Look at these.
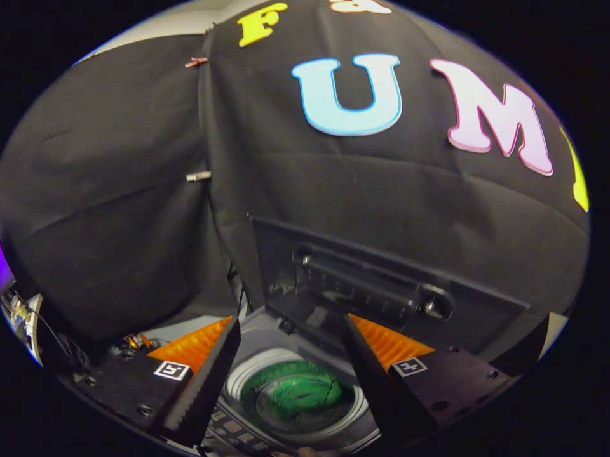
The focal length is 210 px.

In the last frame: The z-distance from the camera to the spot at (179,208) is 82.7 cm.
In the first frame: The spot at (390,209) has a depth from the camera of 54.1 cm.
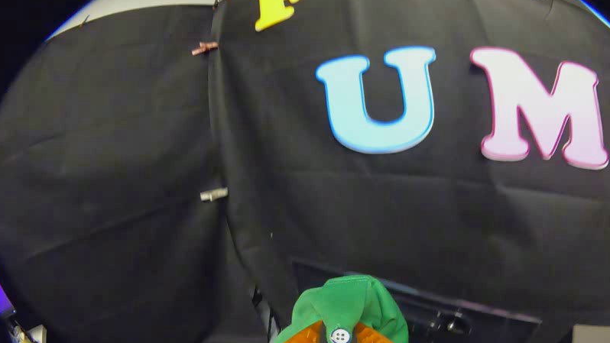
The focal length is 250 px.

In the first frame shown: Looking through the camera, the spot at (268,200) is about 78.4 cm away.
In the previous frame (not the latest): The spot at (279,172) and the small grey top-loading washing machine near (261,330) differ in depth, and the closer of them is the small grey top-loading washing machine near (261,330).
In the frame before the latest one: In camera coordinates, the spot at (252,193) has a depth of 81.3 cm.
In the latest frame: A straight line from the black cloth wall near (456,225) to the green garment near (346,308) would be 55.3 cm long.
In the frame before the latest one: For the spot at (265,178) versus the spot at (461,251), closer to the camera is the spot at (461,251).
